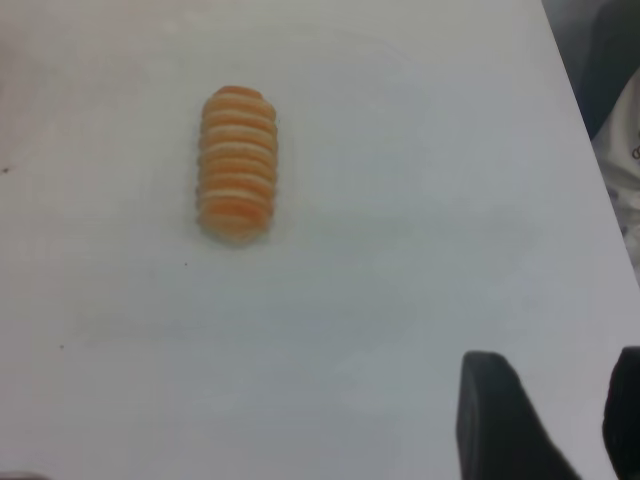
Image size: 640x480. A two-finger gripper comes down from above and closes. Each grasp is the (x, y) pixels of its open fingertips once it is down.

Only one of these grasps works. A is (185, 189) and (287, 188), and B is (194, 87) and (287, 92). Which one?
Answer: A

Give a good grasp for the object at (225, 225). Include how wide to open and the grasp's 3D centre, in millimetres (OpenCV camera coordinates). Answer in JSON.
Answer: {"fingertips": [[187, 166], [288, 167]], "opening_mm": 84, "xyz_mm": [-64, -65, 510]}

